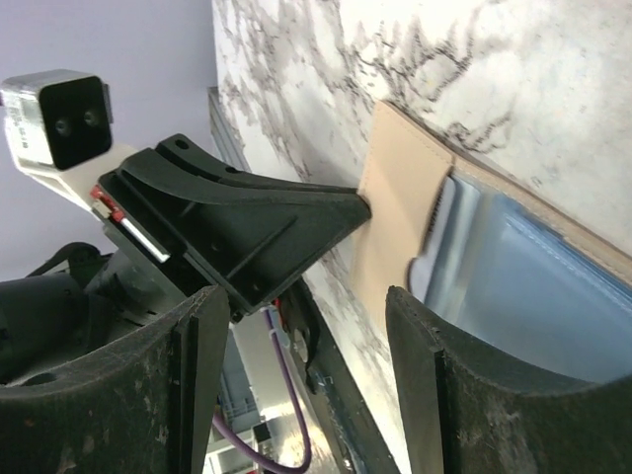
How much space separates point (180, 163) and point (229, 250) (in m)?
0.055

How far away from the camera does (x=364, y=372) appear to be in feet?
0.891

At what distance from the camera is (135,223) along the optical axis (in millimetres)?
208

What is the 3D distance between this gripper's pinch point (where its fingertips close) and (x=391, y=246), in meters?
0.061

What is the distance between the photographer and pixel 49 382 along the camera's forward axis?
0.228ft

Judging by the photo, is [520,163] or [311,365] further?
[311,365]

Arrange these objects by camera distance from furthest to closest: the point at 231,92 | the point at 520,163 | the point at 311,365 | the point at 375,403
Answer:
the point at 231,92 > the point at 311,365 > the point at 375,403 > the point at 520,163

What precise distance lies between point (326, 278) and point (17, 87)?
20.5cm

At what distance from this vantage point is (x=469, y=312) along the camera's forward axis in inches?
6.20

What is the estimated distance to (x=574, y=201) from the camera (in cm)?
10.8

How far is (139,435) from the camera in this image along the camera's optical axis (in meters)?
0.078

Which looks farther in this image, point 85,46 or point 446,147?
point 85,46

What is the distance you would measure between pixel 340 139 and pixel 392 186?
0.061m

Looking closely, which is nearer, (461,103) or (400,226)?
(461,103)

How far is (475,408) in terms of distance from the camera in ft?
0.200

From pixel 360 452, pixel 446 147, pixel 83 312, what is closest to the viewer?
pixel 446 147

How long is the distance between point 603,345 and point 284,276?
0.146 meters

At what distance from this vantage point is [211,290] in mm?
135

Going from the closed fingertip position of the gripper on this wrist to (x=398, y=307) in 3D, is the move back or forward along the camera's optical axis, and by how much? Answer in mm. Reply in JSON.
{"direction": "back", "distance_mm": 28}

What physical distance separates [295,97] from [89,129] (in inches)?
4.91

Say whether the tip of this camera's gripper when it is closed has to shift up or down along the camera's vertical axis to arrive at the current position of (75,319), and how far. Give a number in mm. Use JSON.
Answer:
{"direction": "down", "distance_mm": 26}

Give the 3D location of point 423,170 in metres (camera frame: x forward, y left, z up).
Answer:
(0.162, -0.041, 0.025)

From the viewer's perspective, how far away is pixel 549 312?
4.79 inches

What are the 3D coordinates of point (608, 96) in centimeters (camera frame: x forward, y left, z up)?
(9.4, -6.6, 3.2)

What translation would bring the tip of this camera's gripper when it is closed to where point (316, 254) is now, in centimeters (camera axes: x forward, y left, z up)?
(6.3, -0.4, 1.1)

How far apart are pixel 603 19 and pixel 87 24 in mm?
533

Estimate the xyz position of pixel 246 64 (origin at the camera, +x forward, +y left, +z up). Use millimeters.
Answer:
(375, 61, 151)
